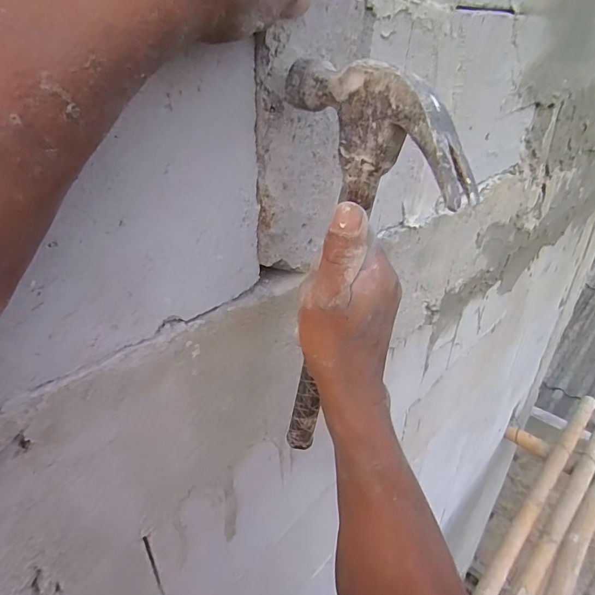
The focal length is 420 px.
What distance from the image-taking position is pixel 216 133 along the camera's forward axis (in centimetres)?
25.8

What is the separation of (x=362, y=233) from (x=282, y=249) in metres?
0.104

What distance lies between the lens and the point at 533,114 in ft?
2.011

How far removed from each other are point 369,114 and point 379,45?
0.144 meters

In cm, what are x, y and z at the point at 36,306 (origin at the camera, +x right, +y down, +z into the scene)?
(-13.5, 0.5, 21.8)

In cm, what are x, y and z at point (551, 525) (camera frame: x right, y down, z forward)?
(81.5, 73.4, 134.9)

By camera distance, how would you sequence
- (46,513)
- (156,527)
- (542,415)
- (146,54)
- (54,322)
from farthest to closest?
(542,415), (156,527), (46,513), (54,322), (146,54)

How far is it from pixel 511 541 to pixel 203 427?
1.402 meters

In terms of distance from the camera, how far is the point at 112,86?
146 mm

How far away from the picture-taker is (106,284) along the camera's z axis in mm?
241

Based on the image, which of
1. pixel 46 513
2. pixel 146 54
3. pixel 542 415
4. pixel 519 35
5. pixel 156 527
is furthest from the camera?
pixel 542 415

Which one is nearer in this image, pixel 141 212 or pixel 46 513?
pixel 141 212

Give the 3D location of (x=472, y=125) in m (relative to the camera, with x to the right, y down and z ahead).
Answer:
(0.208, -0.204, 0.498)

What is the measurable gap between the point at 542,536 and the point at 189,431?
4.759 feet

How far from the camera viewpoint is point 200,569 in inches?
16.88

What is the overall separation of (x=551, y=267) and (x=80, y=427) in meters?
1.224

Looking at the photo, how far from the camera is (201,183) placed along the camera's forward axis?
26.2cm

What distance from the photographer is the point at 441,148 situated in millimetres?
195

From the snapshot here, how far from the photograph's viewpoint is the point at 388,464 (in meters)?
0.264

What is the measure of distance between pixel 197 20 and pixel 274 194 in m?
0.147

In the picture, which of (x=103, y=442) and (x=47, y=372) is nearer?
(x=47, y=372)

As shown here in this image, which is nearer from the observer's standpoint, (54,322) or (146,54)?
(146,54)

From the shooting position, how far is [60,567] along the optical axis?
11.54 inches
